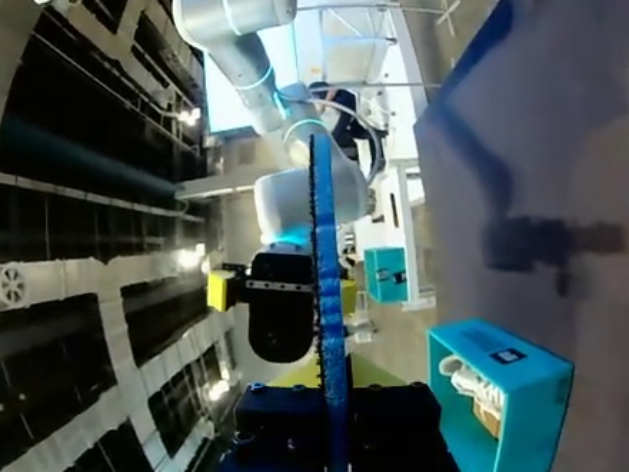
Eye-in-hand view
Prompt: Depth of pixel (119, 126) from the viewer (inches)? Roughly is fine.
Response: About 201 in.

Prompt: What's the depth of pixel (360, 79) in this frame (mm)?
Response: Estimated at 4283 mm.

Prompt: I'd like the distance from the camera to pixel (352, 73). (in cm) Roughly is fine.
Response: Pixel (352, 73) sits about 408 cm away.

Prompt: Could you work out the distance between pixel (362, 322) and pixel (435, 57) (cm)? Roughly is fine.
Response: 615 cm

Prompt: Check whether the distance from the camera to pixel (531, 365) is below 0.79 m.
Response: Yes

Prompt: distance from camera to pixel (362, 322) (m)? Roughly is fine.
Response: Looks like 7.09 m.

